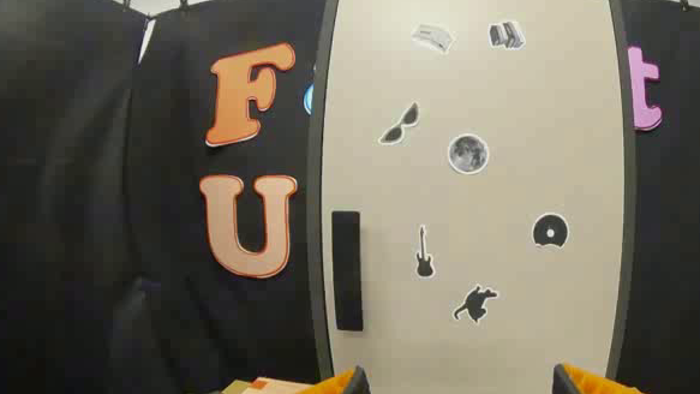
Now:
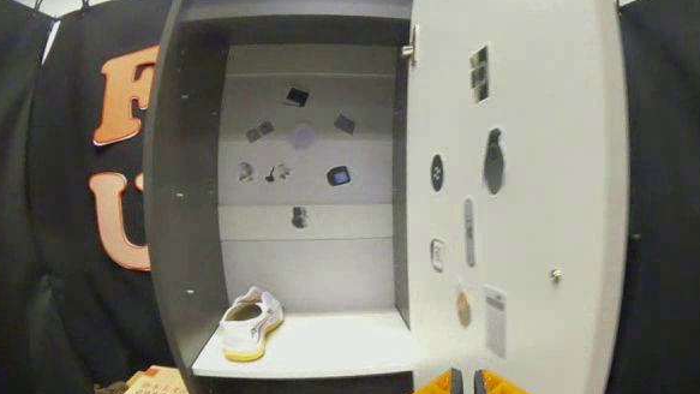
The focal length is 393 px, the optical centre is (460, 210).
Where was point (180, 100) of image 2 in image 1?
hidden
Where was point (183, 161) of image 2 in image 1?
hidden
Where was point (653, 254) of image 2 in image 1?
out of view
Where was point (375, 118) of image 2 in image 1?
hidden
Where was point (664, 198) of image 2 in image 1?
out of view
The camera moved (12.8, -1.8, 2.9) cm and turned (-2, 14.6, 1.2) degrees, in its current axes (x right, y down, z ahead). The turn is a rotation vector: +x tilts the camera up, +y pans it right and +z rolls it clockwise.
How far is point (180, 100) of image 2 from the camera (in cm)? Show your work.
In image 1: hidden, so can't triangulate
Depth ≈ 43.3 cm
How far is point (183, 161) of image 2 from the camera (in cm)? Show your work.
In image 1: hidden, so can't triangulate
Depth ≈ 46.7 cm
